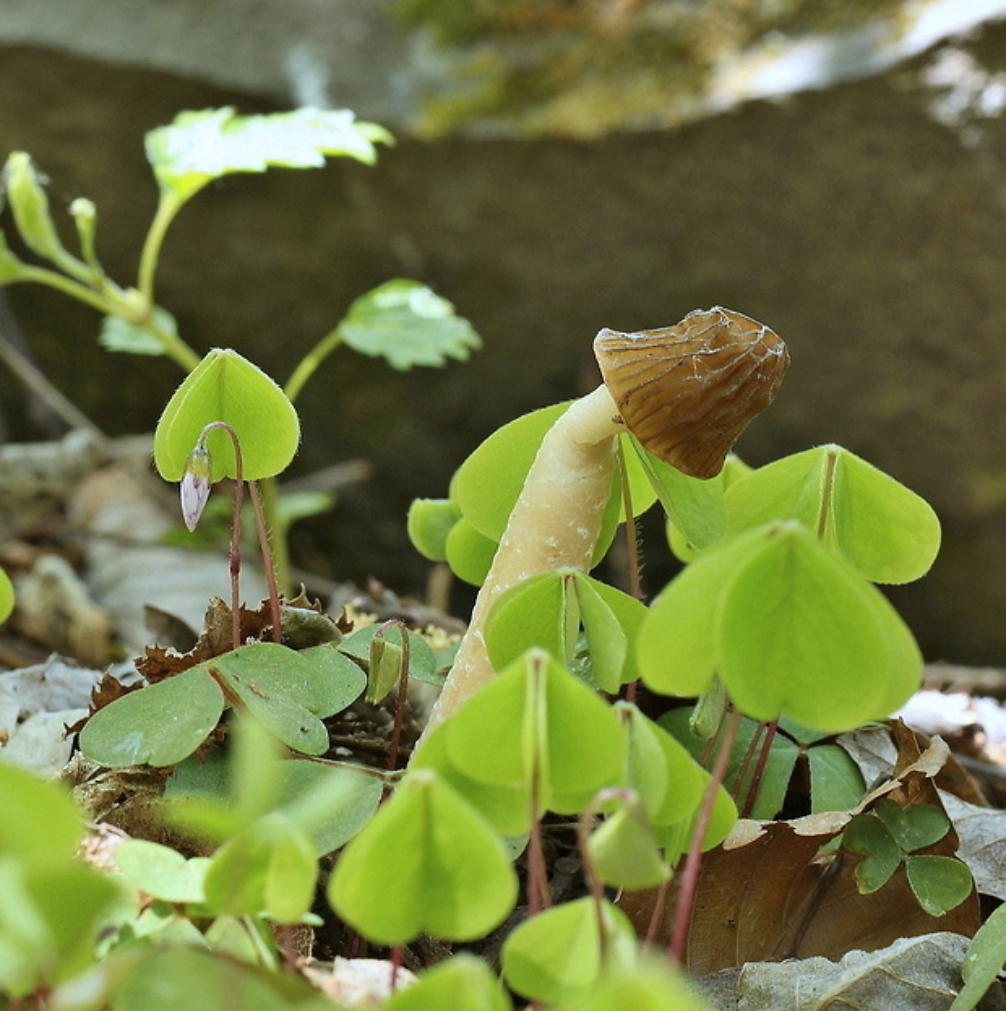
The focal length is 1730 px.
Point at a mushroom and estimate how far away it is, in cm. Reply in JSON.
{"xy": [580, 451], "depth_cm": 22.6}
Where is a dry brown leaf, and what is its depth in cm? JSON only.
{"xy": [805, 886], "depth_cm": 24.0}
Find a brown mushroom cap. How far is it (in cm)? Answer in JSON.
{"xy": [693, 383], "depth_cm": 21.3}
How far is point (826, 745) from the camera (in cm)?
26.1
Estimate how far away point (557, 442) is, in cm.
22.6
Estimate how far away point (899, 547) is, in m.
0.230
